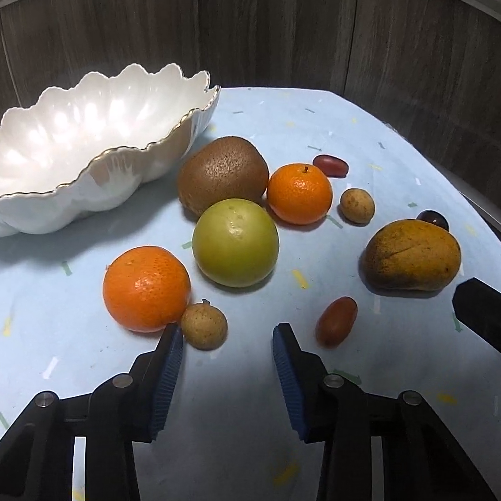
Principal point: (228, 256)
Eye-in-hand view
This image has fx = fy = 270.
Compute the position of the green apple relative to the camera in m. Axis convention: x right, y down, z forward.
(0.003, -0.010, 0.132)
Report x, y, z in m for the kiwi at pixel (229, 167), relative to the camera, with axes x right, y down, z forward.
(0.001, -0.059, 0.162)
